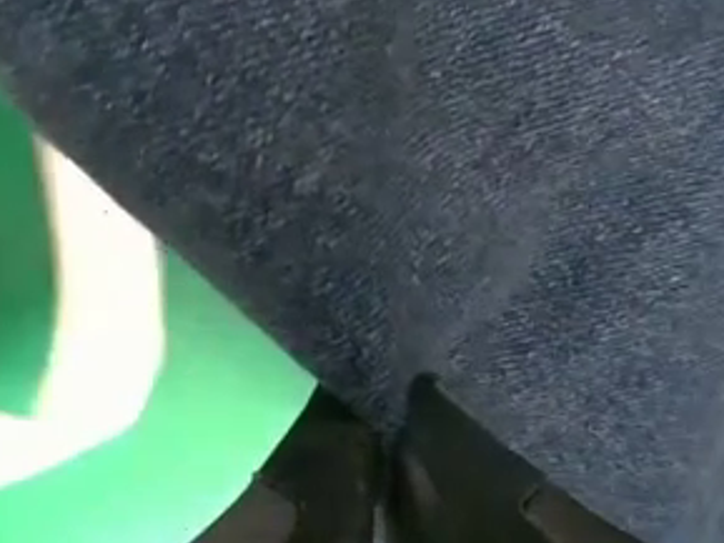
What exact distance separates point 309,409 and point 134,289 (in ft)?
0.249

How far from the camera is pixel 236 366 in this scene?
0.168 meters

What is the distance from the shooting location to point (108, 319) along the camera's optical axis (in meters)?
0.155

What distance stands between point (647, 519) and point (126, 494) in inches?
4.10

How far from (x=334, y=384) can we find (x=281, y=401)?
80 mm

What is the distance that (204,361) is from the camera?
0.542ft

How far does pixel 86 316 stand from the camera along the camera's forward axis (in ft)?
0.501

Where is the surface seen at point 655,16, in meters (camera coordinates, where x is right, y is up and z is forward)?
(0.048, 0.042, 0.139)

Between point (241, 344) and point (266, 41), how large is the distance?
0.255ft

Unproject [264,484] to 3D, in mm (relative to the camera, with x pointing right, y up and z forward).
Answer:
(-9, -19, 71)

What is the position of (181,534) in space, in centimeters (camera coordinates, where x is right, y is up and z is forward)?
(-4.0, -5.9, 17.7)

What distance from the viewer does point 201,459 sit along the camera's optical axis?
173mm

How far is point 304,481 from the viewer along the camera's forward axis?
0.072m

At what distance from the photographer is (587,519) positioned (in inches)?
2.68

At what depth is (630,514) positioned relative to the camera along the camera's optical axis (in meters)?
0.156

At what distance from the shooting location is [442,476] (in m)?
0.075
